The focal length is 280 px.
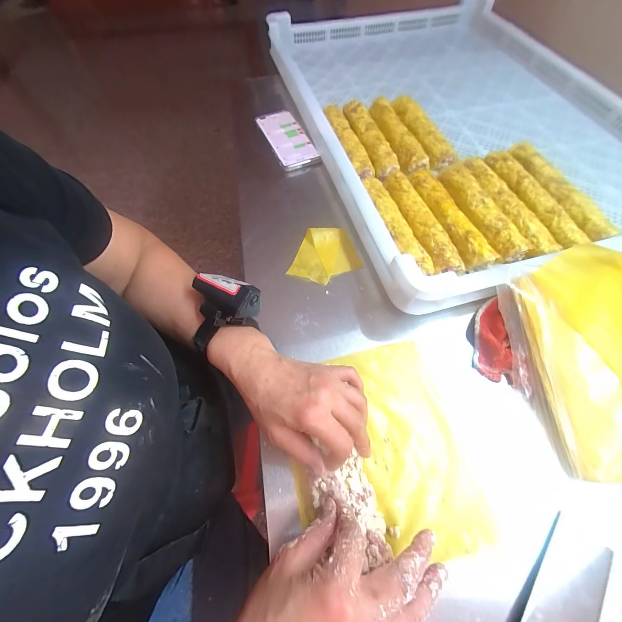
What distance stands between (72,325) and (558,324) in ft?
1.453

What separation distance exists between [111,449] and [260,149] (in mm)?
545

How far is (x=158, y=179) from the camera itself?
1.555 m

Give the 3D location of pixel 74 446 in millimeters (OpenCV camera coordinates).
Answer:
(-132, 76, 154)

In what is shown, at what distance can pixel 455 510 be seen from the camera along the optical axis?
0.898 ft

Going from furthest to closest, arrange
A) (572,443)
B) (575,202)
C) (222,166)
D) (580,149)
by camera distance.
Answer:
(222,166) > (580,149) > (575,202) > (572,443)

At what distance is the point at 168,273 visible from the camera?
30.7 cm

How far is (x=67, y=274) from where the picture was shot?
168 millimetres

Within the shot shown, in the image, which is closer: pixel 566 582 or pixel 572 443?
pixel 566 582

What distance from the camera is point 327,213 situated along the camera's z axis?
0.460m

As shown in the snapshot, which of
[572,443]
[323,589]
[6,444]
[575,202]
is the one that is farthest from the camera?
[575,202]

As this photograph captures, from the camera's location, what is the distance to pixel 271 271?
0.398 meters

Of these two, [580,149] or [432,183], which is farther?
[580,149]

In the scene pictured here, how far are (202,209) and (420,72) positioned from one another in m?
1.246

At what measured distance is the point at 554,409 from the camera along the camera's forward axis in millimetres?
296

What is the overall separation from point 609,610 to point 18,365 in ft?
1.561

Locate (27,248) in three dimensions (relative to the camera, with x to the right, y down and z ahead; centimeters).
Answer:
(-16.2, -3.6, 15.7)

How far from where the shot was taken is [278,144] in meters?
0.517

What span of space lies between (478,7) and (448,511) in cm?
106.4

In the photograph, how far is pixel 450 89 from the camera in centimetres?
58.5

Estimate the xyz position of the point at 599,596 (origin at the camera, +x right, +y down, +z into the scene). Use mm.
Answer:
(252, 249, 241)

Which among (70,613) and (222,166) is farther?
(222,166)

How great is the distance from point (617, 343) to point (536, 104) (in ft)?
1.730
